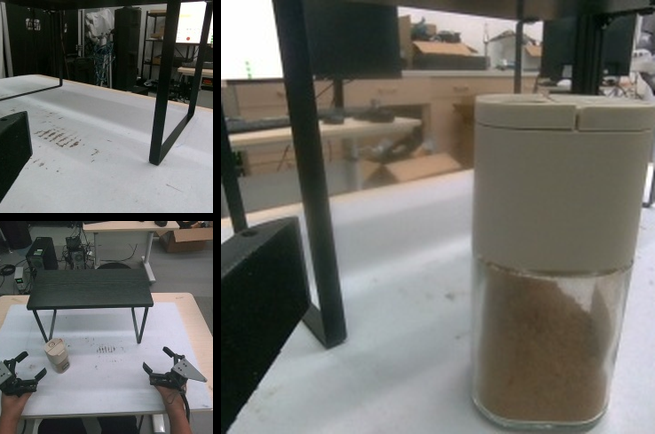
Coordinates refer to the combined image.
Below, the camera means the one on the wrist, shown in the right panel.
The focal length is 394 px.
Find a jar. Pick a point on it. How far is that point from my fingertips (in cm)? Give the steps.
Where the fingertips would meet: pixel (491, 243), depth ≈ 11.4 cm
Jar: pixel (558, 263), depth ≈ 12.9 cm
Forward = object depth - fingertip depth = 12.9 - 11.4 = 1.5 cm
Right of the fingertips ≈ 2.3 cm
Down from the fingertips ≈ 0.8 cm
Distance = √(forward² + right² + down²) = √(1.5² + 2.3² + 0.8²) = 2.9 cm
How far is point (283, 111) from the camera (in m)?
2.253
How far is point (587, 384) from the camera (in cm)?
15.0
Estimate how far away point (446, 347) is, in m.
0.210
